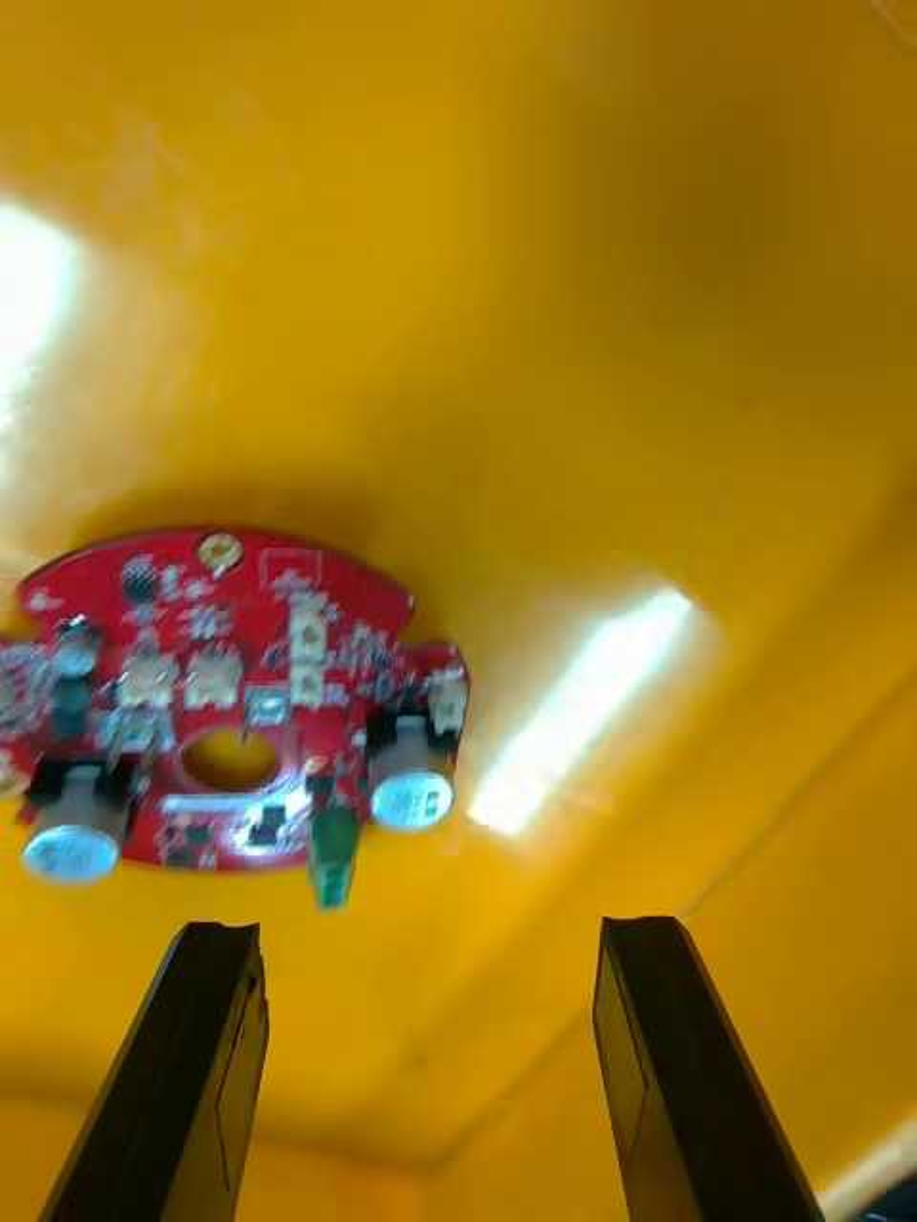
nearer of the red circuit board at 191,604 and the green connector at 333,850:
The red circuit board
